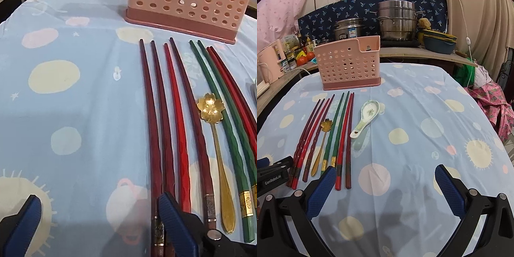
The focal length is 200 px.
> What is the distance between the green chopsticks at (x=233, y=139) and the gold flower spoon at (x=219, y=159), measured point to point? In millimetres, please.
roughly 24 millimeters
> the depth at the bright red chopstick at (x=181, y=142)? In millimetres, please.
roughly 153 millimeters
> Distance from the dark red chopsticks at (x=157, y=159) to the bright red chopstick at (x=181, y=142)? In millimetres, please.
roughly 26 millimeters
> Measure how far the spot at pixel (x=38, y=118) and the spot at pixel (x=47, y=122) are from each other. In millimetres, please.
roughly 9 millimeters
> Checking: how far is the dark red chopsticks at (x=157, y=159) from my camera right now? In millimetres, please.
roughly 144 millimeters
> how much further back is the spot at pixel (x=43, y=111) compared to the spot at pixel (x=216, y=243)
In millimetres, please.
roughly 93 millimeters
